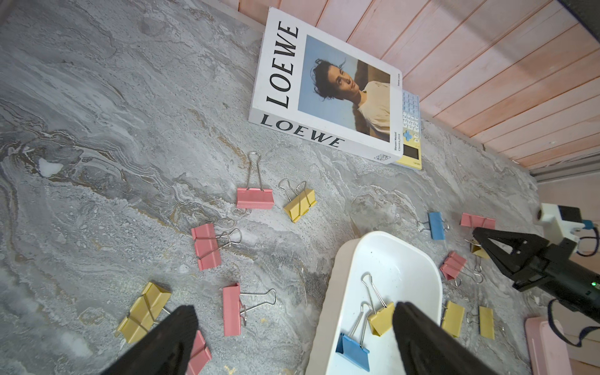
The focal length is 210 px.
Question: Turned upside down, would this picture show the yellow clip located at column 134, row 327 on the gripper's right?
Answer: yes

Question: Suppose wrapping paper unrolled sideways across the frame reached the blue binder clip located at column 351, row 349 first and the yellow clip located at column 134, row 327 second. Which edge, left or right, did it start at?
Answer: right

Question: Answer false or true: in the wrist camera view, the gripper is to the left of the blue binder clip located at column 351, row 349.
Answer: true

